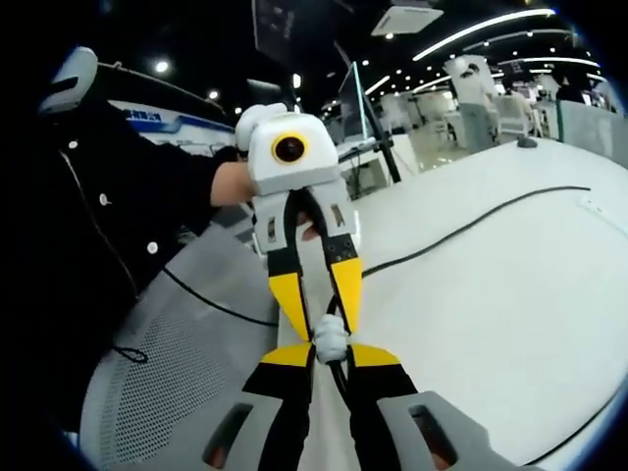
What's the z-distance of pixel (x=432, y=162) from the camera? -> Roughly 284.9 cm.
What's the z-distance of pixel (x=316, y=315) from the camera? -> Roughly 27.1 cm.
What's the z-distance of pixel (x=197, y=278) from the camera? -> Roughly 26.9 cm.
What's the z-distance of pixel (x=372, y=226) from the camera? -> Roughly 42.5 cm.
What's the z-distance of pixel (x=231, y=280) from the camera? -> Roughly 31.5 cm.
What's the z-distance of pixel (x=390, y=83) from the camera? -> Roughly 389.1 cm.
